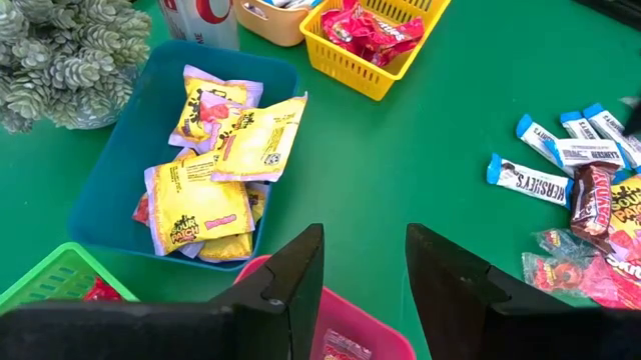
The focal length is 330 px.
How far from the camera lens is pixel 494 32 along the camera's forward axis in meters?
0.432

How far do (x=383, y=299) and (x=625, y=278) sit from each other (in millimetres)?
233

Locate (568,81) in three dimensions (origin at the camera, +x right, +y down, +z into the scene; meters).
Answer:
(0.314, -0.131, 0.410)

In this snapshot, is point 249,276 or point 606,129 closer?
point 249,276

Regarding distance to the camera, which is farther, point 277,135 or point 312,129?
point 312,129

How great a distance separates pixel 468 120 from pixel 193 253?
317 mm

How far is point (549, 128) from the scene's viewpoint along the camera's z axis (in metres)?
0.376

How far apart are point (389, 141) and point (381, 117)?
30 millimetres

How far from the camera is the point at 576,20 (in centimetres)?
46.2

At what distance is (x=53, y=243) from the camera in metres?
0.266

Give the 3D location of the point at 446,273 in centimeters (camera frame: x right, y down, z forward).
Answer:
(2.8, 2.0, 7.3)

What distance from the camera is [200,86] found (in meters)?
0.298

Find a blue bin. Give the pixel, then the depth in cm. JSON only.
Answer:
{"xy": [131, 171], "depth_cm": 26.6}

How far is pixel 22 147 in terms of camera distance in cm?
29.6

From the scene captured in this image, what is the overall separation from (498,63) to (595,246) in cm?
23.9

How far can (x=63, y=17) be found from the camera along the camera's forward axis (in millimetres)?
226

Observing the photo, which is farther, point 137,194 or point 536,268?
point 536,268

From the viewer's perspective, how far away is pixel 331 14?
347mm
